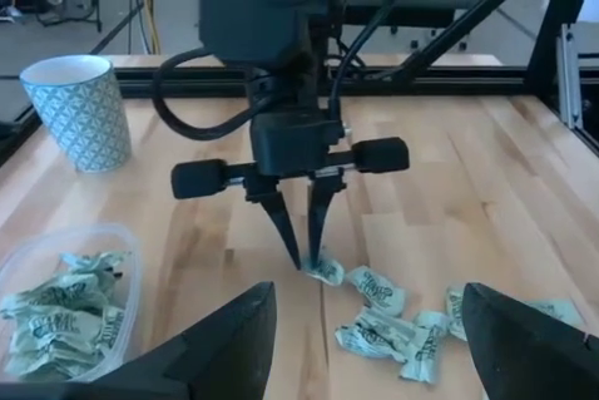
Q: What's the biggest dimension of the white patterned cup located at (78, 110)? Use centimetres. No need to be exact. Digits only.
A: 13
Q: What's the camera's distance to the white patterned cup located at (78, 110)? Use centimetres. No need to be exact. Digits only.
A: 40
